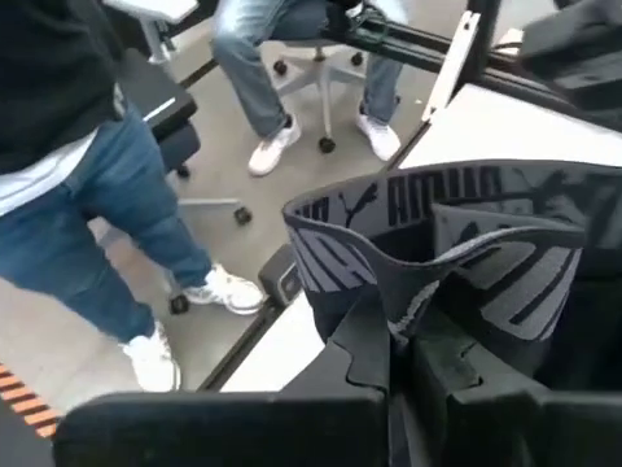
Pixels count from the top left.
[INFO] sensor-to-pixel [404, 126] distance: 177 centimeters
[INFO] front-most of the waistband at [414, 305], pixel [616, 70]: the waistband at [414, 305]
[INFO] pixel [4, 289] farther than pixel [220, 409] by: 160 centimeters
